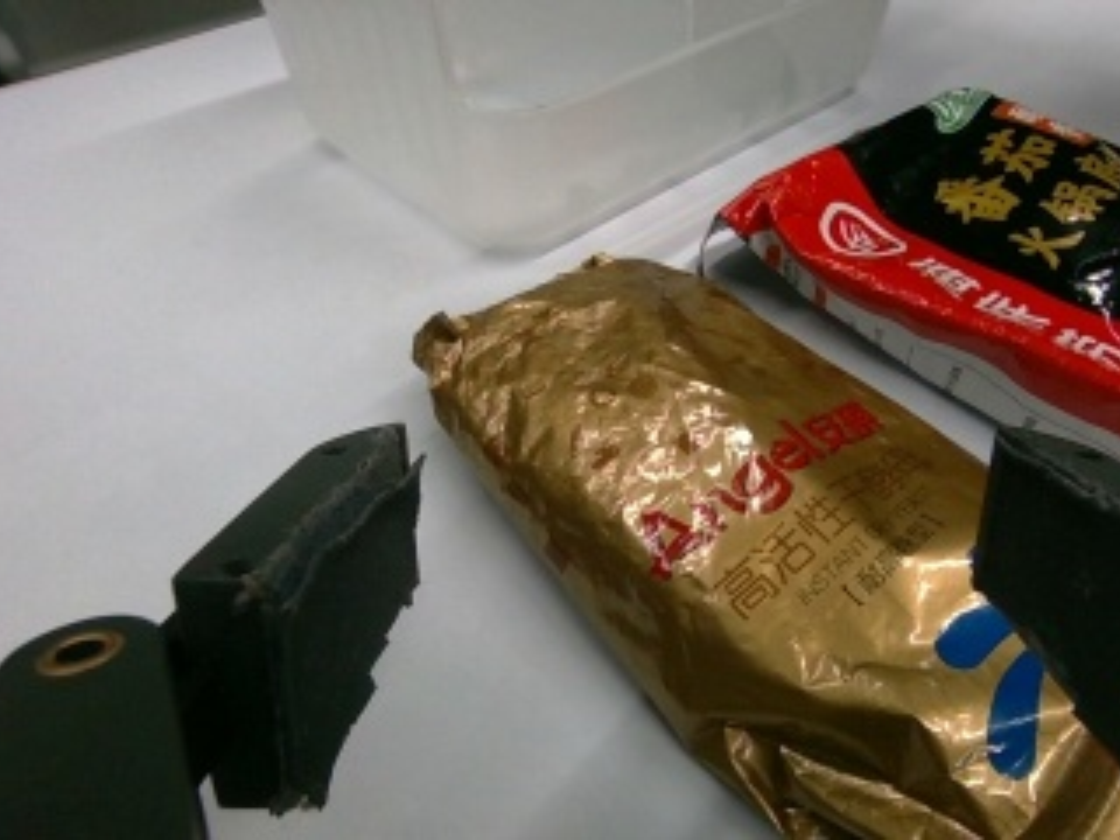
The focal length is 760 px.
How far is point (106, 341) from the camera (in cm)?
21.5
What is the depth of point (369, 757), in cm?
14.1
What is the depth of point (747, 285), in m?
0.242
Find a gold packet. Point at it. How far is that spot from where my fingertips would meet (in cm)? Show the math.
Where the fingertips would meet: pixel (694, 471), depth ≈ 11.4 cm
Gold packet: pixel (747, 509), depth ≈ 14.6 cm
Forward = object depth - fingertip depth = 14.6 - 11.4 = 3.2 cm
Right of the fingertips ≈ 1.3 cm
Down from the fingertips ≈ 1.0 cm
Total distance = √(forward² + right² + down²) = √(3.2² + 1.3² + 1.0²) = 3.6 cm
